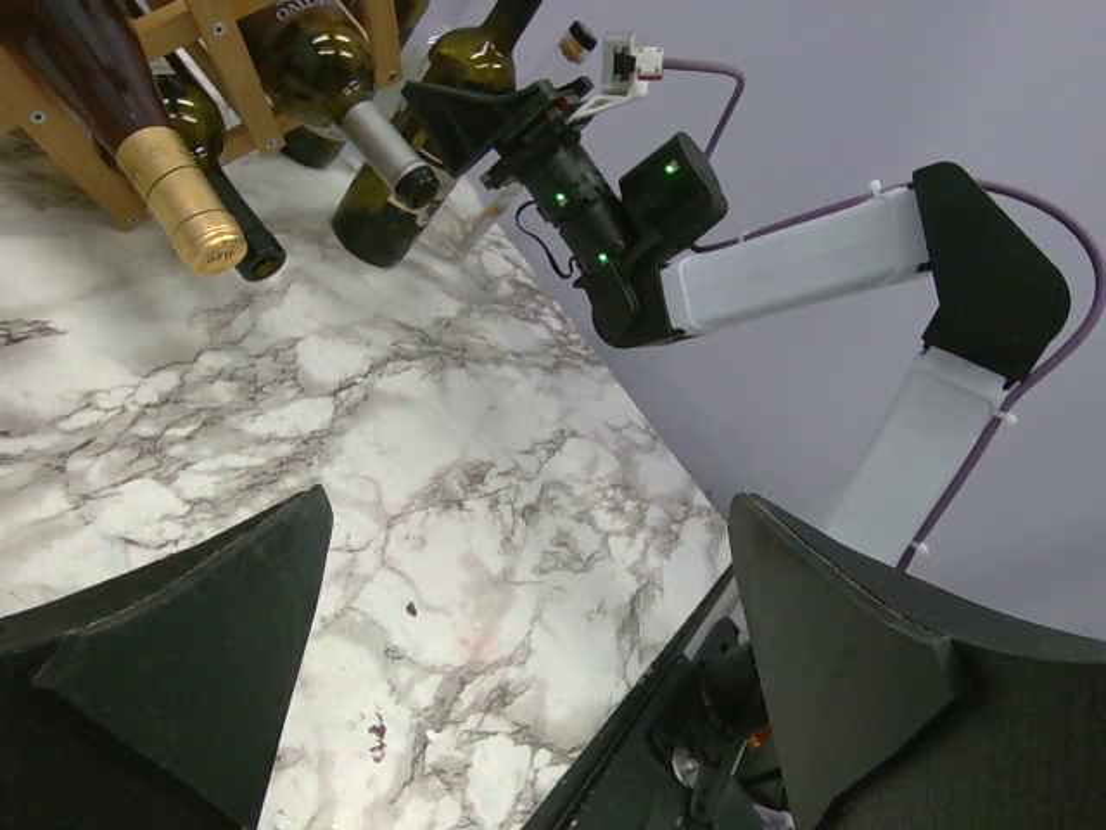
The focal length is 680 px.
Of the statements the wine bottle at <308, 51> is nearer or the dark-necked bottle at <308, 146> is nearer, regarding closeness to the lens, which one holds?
the wine bottle is nearer
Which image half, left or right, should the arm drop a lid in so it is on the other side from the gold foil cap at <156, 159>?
right
